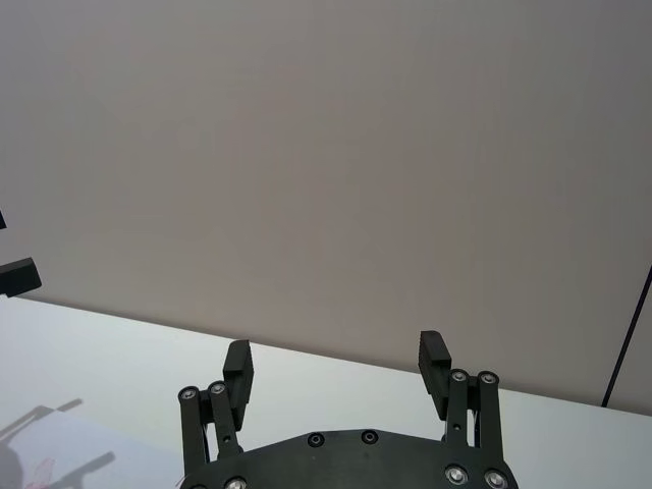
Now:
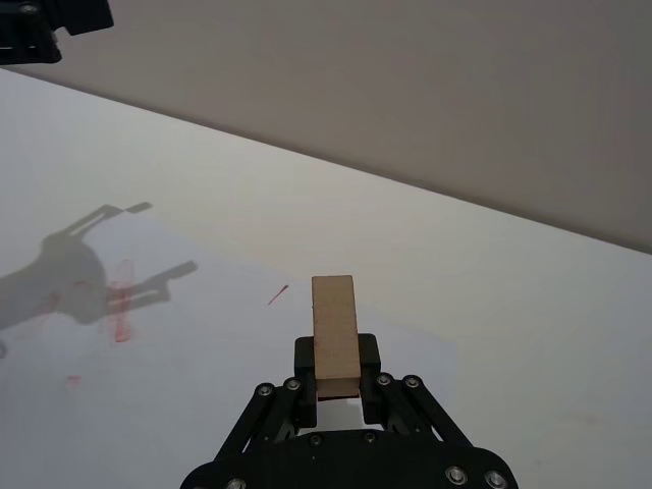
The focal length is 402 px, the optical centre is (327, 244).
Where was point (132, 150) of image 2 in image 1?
[74, 351]
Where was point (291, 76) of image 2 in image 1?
[215, 277]
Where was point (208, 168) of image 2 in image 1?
[139, 361]
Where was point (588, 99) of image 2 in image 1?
[437, 276]
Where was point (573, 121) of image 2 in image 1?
[432, 293]
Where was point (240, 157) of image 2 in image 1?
[170, 348]
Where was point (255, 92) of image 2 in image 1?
[187, 290]
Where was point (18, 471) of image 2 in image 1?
out of view
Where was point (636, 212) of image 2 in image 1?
[505, 359]
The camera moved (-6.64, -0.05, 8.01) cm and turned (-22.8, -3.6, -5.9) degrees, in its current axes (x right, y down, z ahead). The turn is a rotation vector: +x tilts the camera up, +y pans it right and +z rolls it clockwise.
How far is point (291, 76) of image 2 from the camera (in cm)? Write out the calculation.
Match in image 1: (215, 277)
Lens distortion: small
Corrected for the turn = (215, 277) rotated by (22.8, 3.6, 5.9) degrees = (242, 102)
Parallax in x = 242 - 291 = -49 px
Pixels from centre = 242 - 327 = -85 px
Depth = (focal length × move right - pixels from centre × move ahead) / parallax = (402 × (-6.64) - (-85) × 8.01) / (-49) = (-2669.28 - (-680.85)) / (-49) = -1988.43 / (-49) = 40.6 cm
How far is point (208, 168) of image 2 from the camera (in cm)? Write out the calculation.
Match in image 1: (139, 361)
Lens distortion: small
Corrected for the turn = (139, 361) rotated by (22.8, 3.6, 5.9) degrees = (171, 179)
Parallax in x = 171 - 208 = -37 px
Pixels from centre = 171 - 327 = -156 px
Depth = (focal length × move right - pixels from centre × move ahead) / parallax = (402 × (-6.64) - (-156) × 8.01) / (-37) = (-2669.28 - (-1249.56)) / (-37) = -1419.72 / (-37) = 38.4 cm
